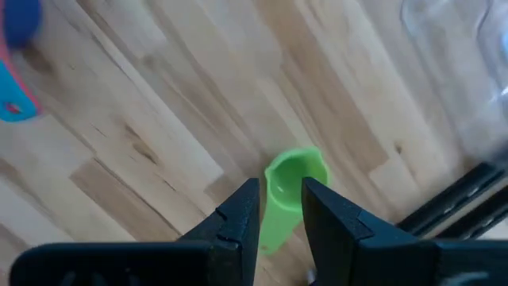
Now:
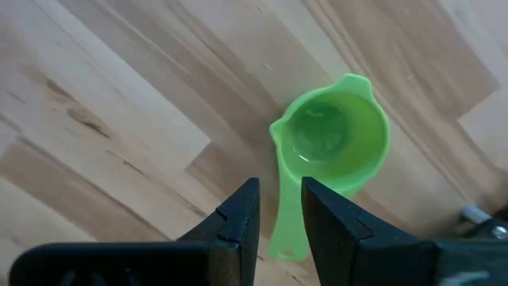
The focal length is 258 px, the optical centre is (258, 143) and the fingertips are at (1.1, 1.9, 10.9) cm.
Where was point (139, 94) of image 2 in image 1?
[184, 140]
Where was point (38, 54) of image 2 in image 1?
[124, 108]
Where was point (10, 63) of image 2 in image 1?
[104, 112]
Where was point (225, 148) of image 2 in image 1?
[232, 178]
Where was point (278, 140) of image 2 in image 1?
[268, 178]
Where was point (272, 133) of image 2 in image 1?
[265, 174]
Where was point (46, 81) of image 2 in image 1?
[124, 125]
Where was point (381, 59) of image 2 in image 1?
[328, 136]
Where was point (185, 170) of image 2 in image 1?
[204, 191]
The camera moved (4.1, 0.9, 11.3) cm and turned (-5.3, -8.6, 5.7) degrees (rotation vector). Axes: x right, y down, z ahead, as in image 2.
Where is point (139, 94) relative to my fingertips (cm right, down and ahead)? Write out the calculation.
Match in image 1: (184, 140)
Lens distortion: small
With the camera's turn undone = (184, 140) rotated by (5.3, 8.6, -5.7) degrees = (223, 122)
Parallax in x = 223 − 139 = 84 px
Pixels from centre = 223 − 258 = -35 px
Depth = (focal length × move right − pixels from centre × move ahead) ÷ parallax = (258 × 4.1 − (-35) × 11.3) ÷ 84 = (1057.8 − (-395.5)) ÷ 84 = 1453.3 ÷ 84 = 17.3 cm
Right of the camera = (x − centre x) × depth ÷ focal length = (139 − 258) × 17.3 ÷ 258 = -8.0 cm
Down from the camera = (y − centre y) × depth ÷ focal length = (94 − 143) × 17.3 ÷ 258 = -3.3 cm
From the fingertips = (right, down, depth) − fingertips = (-8.0, -3.3, 17.3) − (1.1, 1.9, 10.9) = (-9.1, -5.2, 6.4) cm
Between the fingers? no
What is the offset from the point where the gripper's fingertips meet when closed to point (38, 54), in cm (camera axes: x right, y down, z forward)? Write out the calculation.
Match in image 1: (124, 108)
Lens distortion: small
With the camera's turn undone = (124, 108) rotated by (5.3, 8.6, -5.7) degrees = (165, 97)
Parallax in x = 165 − 38 = 127 px
Pixels from centre = 165 − 258 = -93 px
Depth = (focal length × move right − pixels from centre × move ahead) ÷ parallax = (258 × 4.1 − (-93) × 11.3) ÷ 127 = (1057.8 − (-1050.9)) ÷ 127 = 2108.7 ÷ 127 = 16.6 cm
Right of the camera ≈ -14.4 cm
Down from the camera ≈ -5.8 cm
From the fingertips = (right, down, depth) − fingertips = (-14.4, -5.8, 16.6) − (1.1, 1.9, 10.9) = (-15.5, -7.7, 5.7) cm
Between the fingers? no
